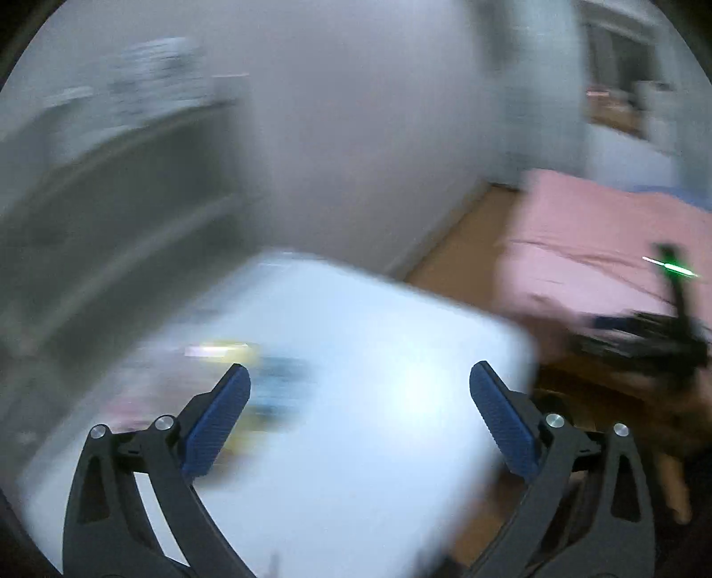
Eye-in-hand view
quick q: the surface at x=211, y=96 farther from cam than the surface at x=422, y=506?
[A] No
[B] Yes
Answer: [B] Yes
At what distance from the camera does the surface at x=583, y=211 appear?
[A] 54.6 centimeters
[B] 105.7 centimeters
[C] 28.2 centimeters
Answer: [B] 105.7 centimeters
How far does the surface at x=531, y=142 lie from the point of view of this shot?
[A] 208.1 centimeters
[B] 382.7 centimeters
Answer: [A] 208.1 centimeters
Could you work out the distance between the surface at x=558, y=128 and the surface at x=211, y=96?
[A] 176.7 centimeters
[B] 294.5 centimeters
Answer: [B] 294.5 centimeters
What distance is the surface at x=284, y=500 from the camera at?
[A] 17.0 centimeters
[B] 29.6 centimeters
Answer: [A] 17.0 centimeters
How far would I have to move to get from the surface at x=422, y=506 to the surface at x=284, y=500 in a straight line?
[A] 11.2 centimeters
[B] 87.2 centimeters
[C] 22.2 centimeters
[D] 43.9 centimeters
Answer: [A] 11.2 centimeters
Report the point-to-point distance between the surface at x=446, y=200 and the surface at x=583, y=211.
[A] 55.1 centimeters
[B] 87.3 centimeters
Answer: [B] 87.3 centimeters
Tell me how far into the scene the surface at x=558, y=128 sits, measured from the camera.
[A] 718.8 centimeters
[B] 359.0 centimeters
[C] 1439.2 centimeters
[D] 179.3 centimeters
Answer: [D] 179.3 centimeters
